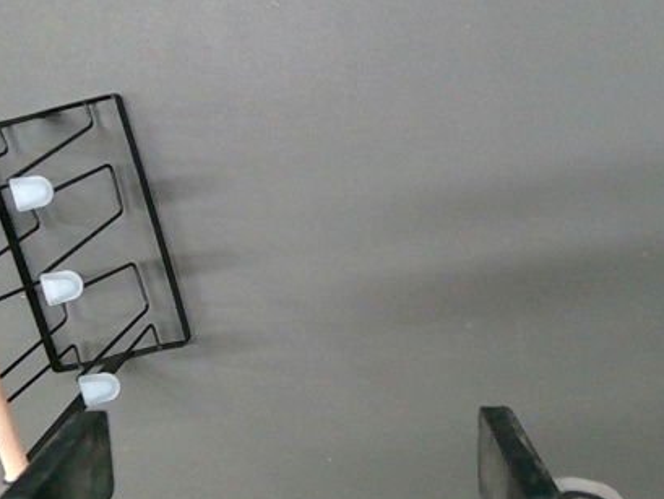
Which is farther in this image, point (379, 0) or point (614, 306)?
point (614, 306)

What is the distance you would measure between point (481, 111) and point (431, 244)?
117 millimetres

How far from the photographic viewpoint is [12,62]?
50.8 centimetres

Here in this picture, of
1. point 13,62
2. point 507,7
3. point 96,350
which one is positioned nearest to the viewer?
point 507,7

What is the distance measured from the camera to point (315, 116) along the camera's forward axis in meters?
0.505

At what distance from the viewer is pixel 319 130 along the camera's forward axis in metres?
0.509

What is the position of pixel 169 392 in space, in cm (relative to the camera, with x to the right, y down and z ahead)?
(-14.9, 13.0, 58.7)

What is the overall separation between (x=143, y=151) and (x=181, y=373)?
0.203 m

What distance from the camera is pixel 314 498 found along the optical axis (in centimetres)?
61.0

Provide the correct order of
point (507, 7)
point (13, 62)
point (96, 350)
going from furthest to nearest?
point (96, 350) > point (13, 62) > point (507, 7)

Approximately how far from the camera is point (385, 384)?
571mm

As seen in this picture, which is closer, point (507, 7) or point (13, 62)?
point (507, 7)

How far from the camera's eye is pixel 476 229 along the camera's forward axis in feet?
1.720

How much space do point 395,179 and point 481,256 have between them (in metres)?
0.098

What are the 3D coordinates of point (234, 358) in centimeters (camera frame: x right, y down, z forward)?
(-8.7, 9.7, 57.3)

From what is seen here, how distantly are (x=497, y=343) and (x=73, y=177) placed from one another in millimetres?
381

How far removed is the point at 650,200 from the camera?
0.509 m

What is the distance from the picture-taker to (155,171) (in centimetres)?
52.7

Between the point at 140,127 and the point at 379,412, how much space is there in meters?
0.325

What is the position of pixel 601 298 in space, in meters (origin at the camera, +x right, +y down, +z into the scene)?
(0.229, 0.041, 0.535)

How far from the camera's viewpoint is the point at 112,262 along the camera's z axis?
554mm

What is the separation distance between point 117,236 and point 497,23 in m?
0.361

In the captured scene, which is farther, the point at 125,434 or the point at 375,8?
the point at 125,434
